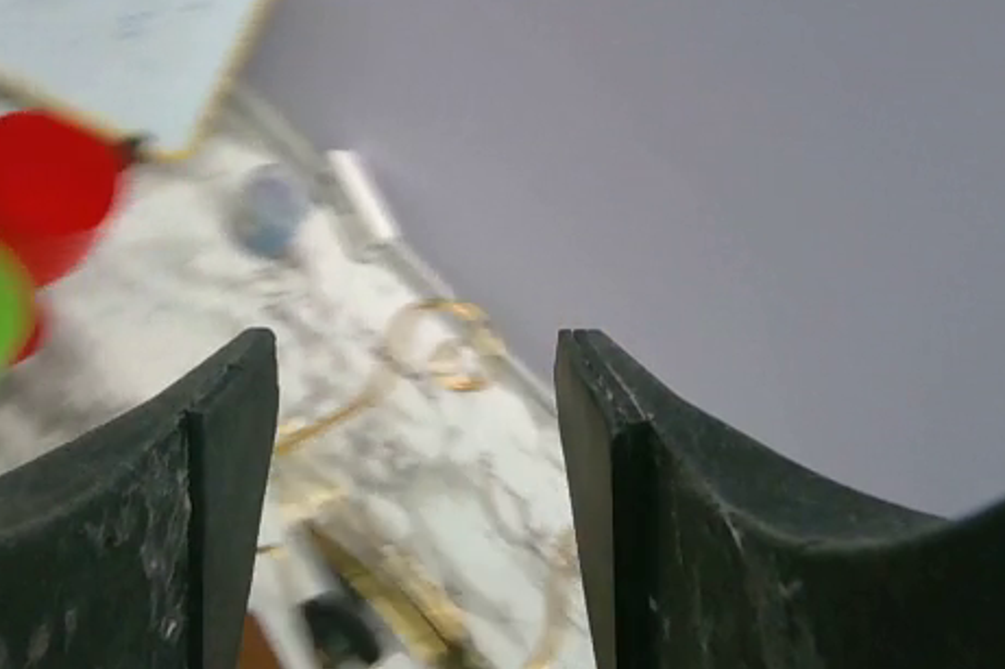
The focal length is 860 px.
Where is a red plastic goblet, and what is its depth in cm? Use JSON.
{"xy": [44, 179], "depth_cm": 47.0}
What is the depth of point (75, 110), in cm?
66.2
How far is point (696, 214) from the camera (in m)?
0.666
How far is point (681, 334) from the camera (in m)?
0.725
